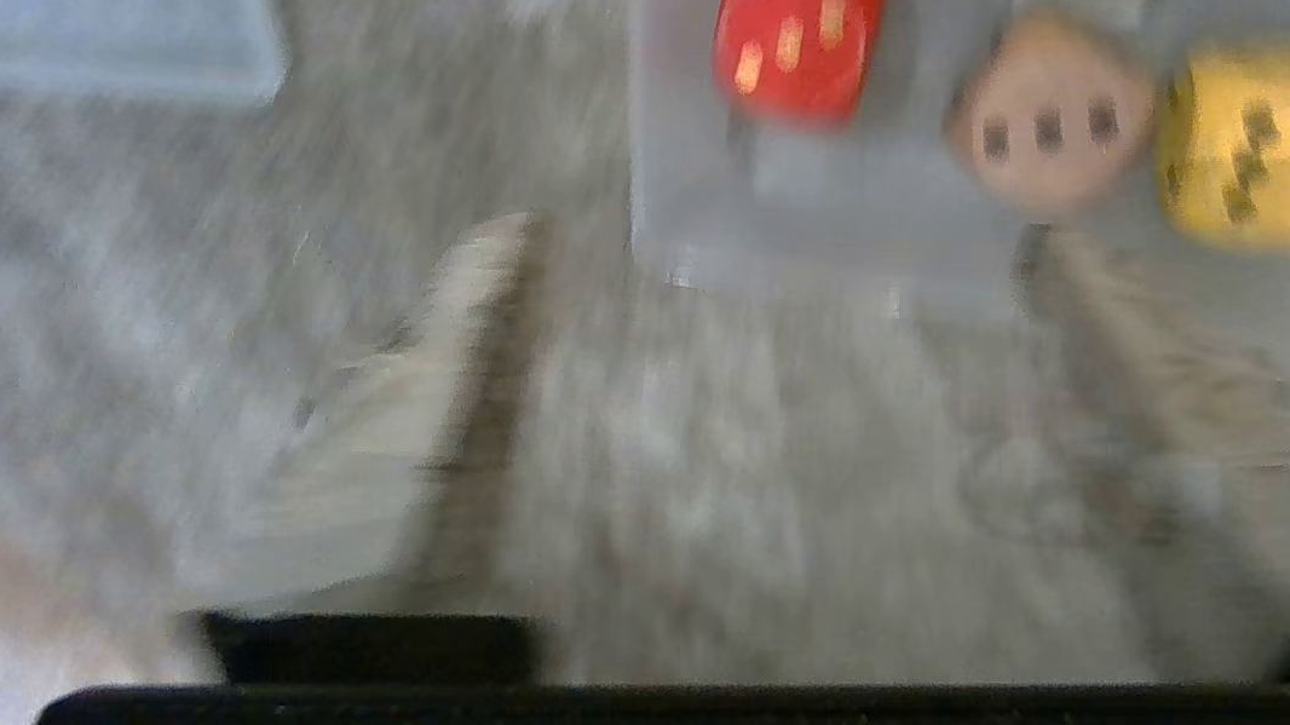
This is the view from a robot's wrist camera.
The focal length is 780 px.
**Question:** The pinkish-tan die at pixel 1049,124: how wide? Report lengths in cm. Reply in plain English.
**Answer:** My estimate is 5.3 cm.

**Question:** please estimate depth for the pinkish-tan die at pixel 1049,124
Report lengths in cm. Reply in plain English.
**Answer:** That's 24.0 cm.

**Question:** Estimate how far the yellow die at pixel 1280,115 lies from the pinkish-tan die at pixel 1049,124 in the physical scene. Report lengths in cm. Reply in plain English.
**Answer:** The distance is about 6.2 cm.

